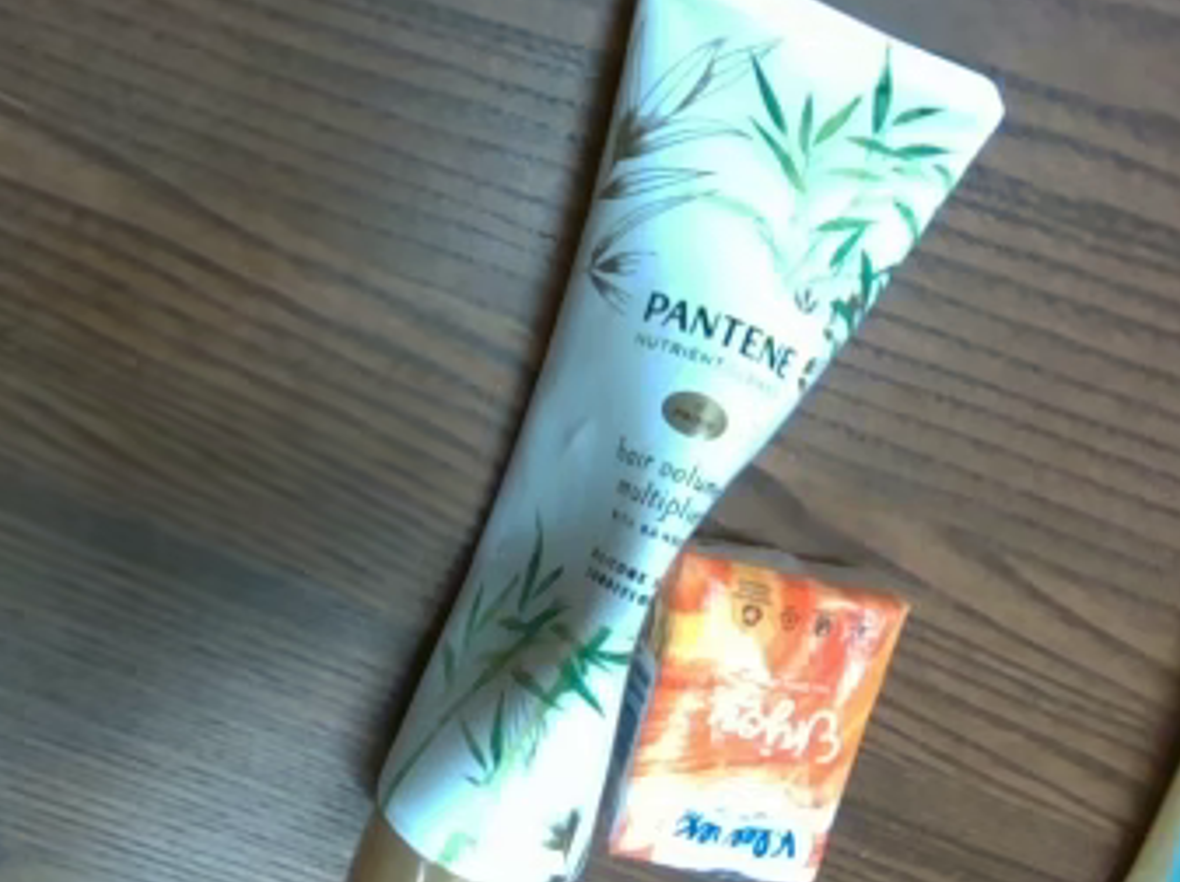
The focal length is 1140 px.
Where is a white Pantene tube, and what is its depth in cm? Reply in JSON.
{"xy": [796, 141], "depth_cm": 21.3}
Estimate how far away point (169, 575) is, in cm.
25.8
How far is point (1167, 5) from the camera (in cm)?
24.0
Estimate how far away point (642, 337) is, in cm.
21.3
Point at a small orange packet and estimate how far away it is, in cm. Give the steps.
Pixel: (772, 638)
Endpoints: (689, 870), (797, 560)
Size in pixels = √((797 − 689)² + (870 − 560)²) = 328 px
Actual size ≈ 7.6 cm
Distance = focal length × actual size ÷ size in pixels = 1140 × 7.6 ÷ 328 = 26.4 cm
